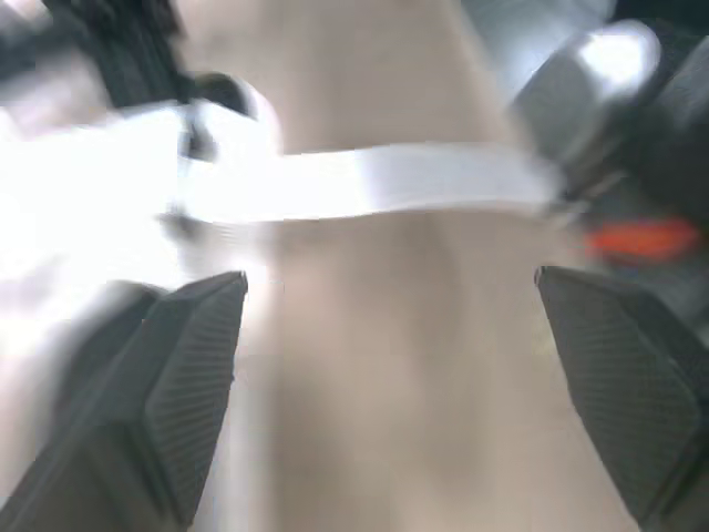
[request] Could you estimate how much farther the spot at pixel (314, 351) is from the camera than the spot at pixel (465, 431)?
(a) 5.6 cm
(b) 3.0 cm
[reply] (b) 3.0 cm
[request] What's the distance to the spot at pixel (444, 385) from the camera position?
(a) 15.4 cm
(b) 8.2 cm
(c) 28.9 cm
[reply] (a) 15.4 cm
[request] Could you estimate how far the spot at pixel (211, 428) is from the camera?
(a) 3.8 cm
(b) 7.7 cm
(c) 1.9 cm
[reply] (b) 7.7 cm
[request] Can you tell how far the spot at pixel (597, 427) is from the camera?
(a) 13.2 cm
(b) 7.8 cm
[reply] (b) 7.8 cm
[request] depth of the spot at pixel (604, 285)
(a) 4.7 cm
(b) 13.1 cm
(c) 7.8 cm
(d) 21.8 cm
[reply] (c) 7.8 cm
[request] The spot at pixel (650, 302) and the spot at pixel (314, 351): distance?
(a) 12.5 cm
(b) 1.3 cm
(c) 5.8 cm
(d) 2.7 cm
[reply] (a) 12.5 cm
